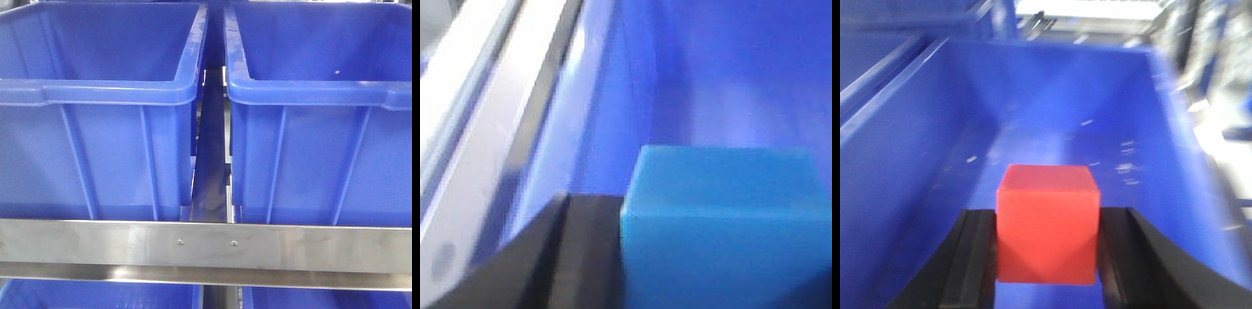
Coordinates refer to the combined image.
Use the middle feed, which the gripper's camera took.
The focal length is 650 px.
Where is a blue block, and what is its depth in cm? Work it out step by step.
Pixel: (728, 272)
Endpoints: (625, 272), (831, 277)
Apparent size = sqrt((831 - 625)^2 + (277 - 272)^2) = 206 px
Real size ≈ 3.2 cm
Distance = focal length * real size / apparent size = 650 * 3.2 / 206 = 10.1 cm
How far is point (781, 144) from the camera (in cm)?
54.3
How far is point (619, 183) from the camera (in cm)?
38.2
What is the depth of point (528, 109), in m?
0.55
